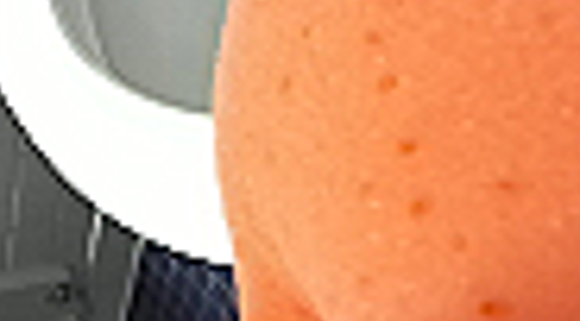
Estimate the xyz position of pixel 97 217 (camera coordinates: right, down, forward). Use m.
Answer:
(-0.362, 0.107, 1.076)

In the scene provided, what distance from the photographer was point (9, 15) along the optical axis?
415mm

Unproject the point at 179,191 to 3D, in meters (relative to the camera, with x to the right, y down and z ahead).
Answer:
(-0.059, 0.017, 0.304)

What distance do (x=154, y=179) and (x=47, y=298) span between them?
2.794 ft

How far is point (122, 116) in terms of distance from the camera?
33.4cm

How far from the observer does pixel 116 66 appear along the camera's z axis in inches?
16.77

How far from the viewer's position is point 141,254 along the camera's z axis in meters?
1.197

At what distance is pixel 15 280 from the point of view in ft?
3.275

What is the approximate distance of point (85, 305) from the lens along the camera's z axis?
1.174 m

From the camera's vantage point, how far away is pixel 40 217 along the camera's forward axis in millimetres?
988

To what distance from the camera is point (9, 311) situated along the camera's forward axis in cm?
99.9

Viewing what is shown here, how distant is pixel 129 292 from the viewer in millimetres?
1255

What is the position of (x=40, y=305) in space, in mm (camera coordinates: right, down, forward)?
(-452, 264, 1046)
